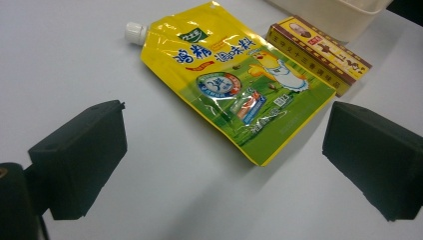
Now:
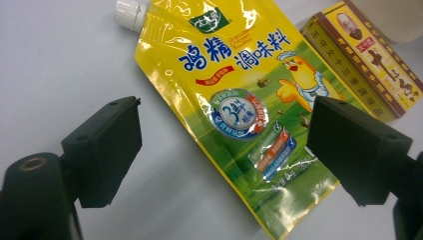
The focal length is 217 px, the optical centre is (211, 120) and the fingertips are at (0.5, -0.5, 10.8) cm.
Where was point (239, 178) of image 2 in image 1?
[225, 125]
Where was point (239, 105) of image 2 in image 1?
[220, 80]
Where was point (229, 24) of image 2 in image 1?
[208, 37]
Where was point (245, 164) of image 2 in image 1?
[228, 115]
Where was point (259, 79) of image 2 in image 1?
[234, 65]
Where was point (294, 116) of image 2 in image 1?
[263, 83]
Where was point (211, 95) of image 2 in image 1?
[198, 75]
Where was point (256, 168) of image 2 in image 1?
[237, 116]
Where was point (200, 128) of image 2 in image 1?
[191, 96]
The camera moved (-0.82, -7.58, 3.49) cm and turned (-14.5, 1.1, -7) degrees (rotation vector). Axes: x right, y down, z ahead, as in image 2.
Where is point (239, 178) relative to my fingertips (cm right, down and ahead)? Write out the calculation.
In image 1: (225, 125)
Lens distortion: small
Corrected for the turn = (225, 125) rotated by (14.5, -1.1, 7) degrees = (224, 71)
Disparity in y = 71 - 178 = -107 px
Pixels from centre = 71 - 120 = -49 px
Depth = (focal length * move down - pixels from centre * move ahead) / disparity = (217 * (-7.58) - (-49) * 3.49) / (-107) = (-1644.86 - (-171.01)) / (-107) = -1473.85 / (-107) = 13.8 cm
Right of the camera = (x - centre x) * depth / focal length = (239 - 211) * 13.8 / 217 = 1.8 cm
Down from the camera = (y - centre y) * depth / focal length = (178 - 120) * 13.8 / 217 = 3.7 cm
From the fingertips = (right, down, depth) - fingertips = (1.8, 3.7, 13.8) - (0.5, -0.5, 10.8) = (1.3, 4.2, 3.0) cm
If I closed now, would that point be between the fingertips? no
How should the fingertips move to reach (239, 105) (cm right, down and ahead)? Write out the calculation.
In image 1: (220, 80)
Lens distortion: small
Corrected for the turn = (220, 80) rotated by (14.5, -1.1, 7) degrees = (225, 21)
Disparity in y = 21 - 105 = -84 px
Pixels from centre = 21 - 120 = -99 px
Depth = (focal length * move down - pixels from centre * move ahead) / disparity = (217 * (-7.58) - (-99) * 3.49) / (-84) = (-1644.86 - (-345.51)) / (-84) = -1299.35 / (-84) = 15.5 cm
Right of the camera = (x - centre x) * depth / focal length = (239 - 211) * 15.5 / 217 = 2.0 cm
Down from the camera = (y - centre y) * depth / focal length = (105 - 120) * 15.5 / 217 = -1.1 cm
From the fingertips = (right, down, depth) - fingertips = (2.0, -1.1, 15.5) - (0.5, -0.5, 10.8) = (1.5, -0.6, 4.7) cm
If I closed now, would that point be between the fingertips? no
